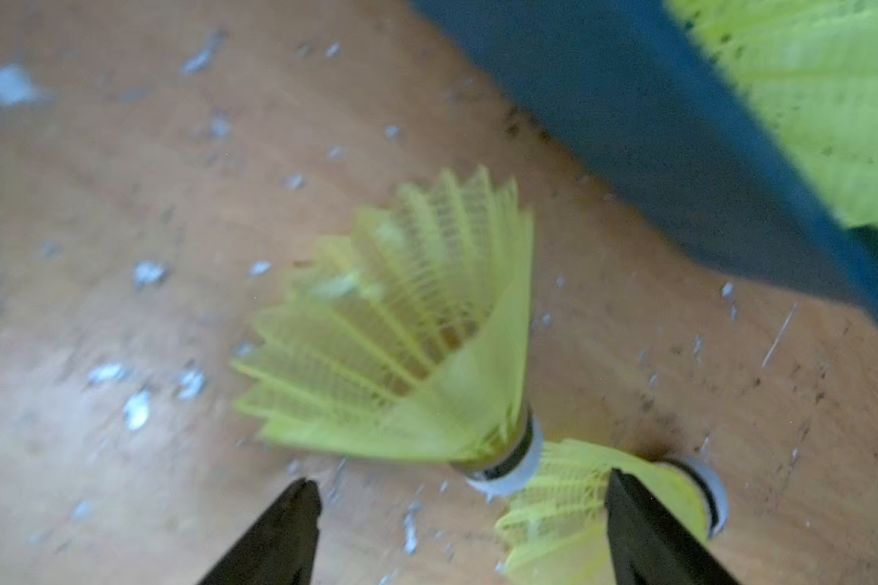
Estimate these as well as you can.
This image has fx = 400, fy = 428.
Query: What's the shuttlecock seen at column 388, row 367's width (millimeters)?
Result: 78mm
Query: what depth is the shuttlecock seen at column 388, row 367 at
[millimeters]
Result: 113mm
